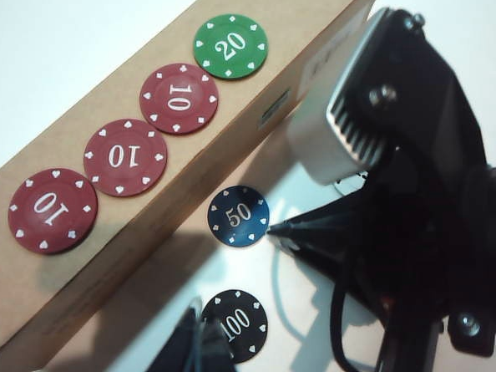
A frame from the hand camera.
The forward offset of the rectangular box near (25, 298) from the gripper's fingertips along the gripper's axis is 4.8 centimetres.
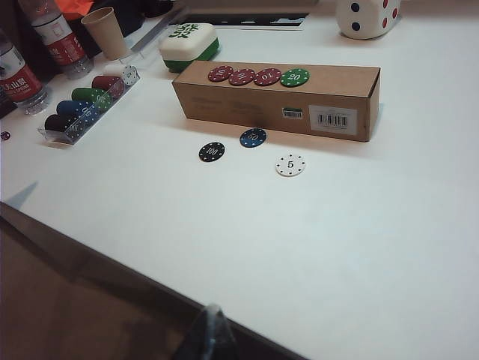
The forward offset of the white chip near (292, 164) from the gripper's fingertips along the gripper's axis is 32.1 centimetres.
